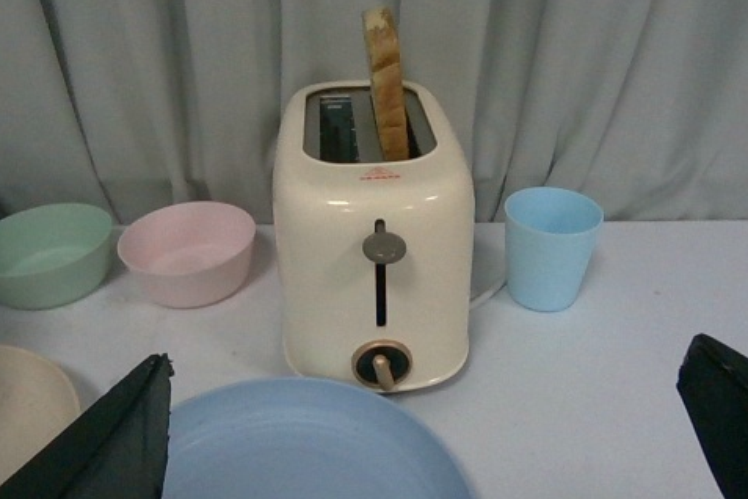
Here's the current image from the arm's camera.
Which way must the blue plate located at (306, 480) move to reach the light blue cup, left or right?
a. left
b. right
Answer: b. right
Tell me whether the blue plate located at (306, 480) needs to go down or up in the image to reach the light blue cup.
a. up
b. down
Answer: a. up
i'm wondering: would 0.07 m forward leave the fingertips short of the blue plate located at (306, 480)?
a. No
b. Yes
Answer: b. Yes
